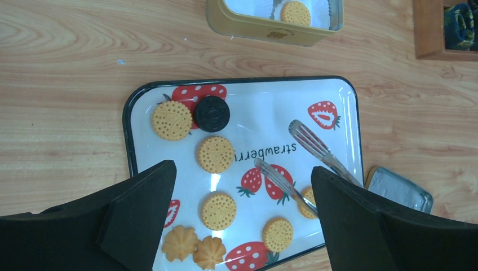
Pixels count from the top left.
**Quick check: width of the golden cookie at (171, 114)?
a. 29 mm b. 46 mm c. 19 mm d. 12 mm**
b

**Can you tell how far the golden cookie at (171, 114) is from the camera?
a. 290 mm b. 205 mm**
a

**how far apart the golden cookie at (171, 114) and the strawberry tray at (268, 101)
a. 139 mm b. 94 mm c. 206 mm d. 63 mm**
a

